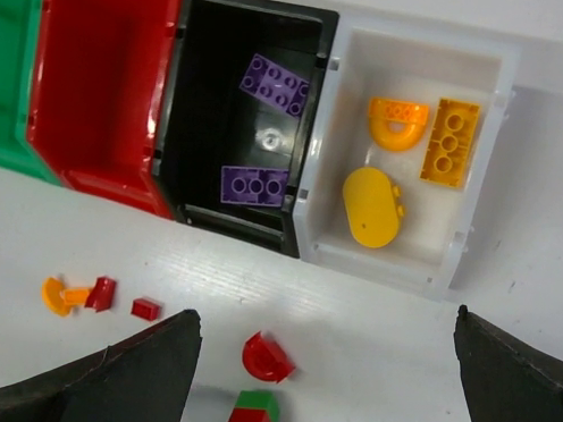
<question>What lateral correction lines the TCP up with the white bin near (482,76)? Use a full sentence.</question>
<answer>The left/right displacement of the white bin near (482,76) relative to the tool tip is 10.4 centimeters to the right.</answer>
<question>Report the distance the white bin near (482,76) lies ahead of the fingertips along the gripper's heading. Use a full sentence.</question>
<answer>Along where the gripper points, the separation between its tips and the white bin near (482,76) is 22.7 centimeters.</answer>
